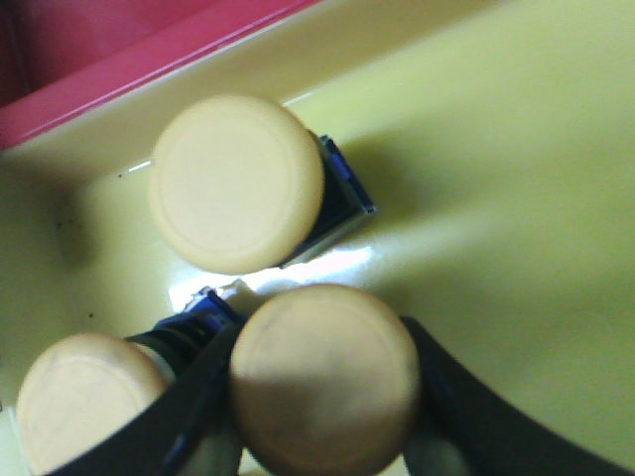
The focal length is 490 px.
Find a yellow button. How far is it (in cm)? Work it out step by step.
Location: (236, 178)
Opposite edges: (224, 272), (249, 97)
Apparent size = sqrt((249 - 224)^2 + (272 - 97)^2) = 177 px
Physical size ≈ 3.6 cm
Depth = focal length * physical size / apparent size = 490 * 3.6 / 177 = 10.0 cm
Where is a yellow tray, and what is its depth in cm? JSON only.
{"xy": [481, 116], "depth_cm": 16.4}
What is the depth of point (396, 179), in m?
0.17
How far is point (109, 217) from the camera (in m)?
0.19
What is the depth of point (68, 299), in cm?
19.4
